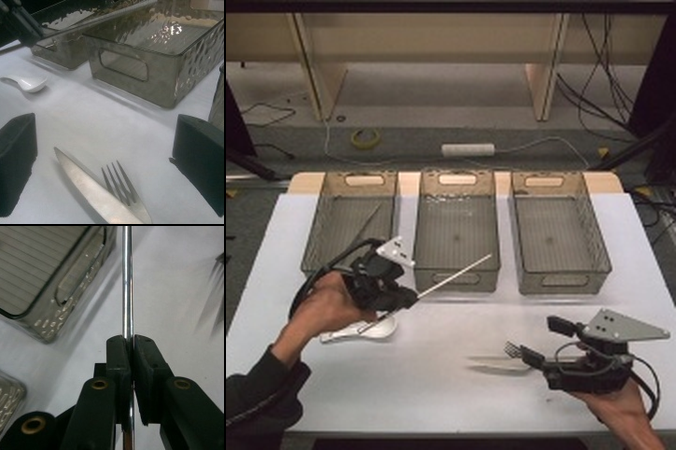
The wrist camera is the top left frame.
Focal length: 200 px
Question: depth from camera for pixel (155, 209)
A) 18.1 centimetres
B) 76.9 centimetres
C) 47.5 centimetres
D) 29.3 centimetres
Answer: A

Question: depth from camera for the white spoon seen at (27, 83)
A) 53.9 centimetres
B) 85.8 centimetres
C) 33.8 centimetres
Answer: C

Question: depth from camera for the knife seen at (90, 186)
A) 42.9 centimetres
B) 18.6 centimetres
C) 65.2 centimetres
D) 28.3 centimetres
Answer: B

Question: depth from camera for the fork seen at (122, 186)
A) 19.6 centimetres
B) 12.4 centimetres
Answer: A

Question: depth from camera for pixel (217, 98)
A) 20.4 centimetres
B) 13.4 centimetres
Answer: A

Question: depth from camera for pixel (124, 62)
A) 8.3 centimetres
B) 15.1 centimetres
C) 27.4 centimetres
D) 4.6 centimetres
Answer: C

